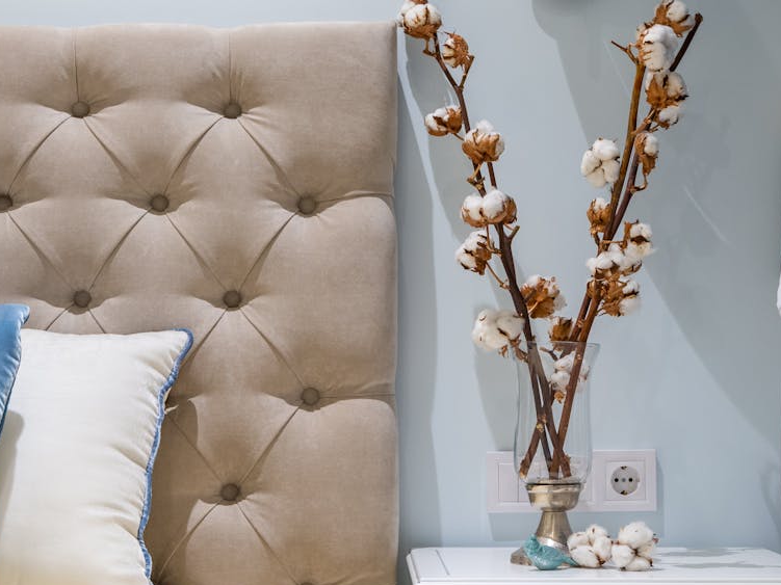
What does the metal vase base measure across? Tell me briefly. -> 7 centimetres, roughly.
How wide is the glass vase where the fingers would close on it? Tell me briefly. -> Around 10 centimetres, I'd say.
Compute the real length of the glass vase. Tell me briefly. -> close to 29 centimetres
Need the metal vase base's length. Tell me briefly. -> Probably 12 centimetres.
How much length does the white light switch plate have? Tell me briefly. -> 24 centimetres, roughly.
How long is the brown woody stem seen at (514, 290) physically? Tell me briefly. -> Best guess, 58 centimetres.
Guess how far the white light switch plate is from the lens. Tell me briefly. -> Around 205 centimetres.
